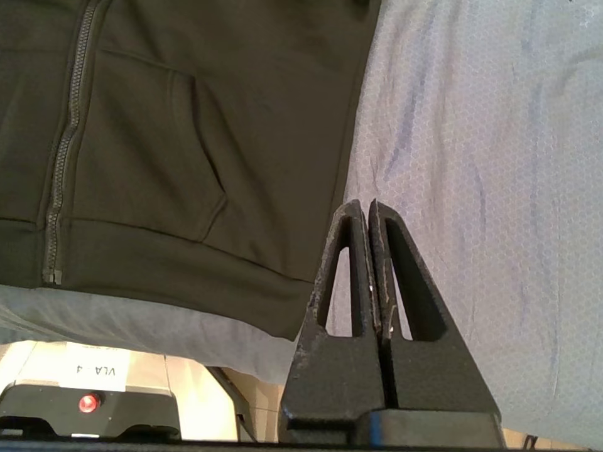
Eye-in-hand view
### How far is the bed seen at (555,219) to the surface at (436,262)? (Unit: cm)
I get 11.7 centimetres.

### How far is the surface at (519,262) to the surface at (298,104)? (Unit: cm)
I get 23.7 centimetres.

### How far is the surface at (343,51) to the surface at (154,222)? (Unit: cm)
I get 22.5 centimetres.

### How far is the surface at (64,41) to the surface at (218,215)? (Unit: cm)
I get 20.8 centimetres.

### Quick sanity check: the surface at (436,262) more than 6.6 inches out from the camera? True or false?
True.

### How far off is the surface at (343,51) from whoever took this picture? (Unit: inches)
Estimated at 14.4 inches.

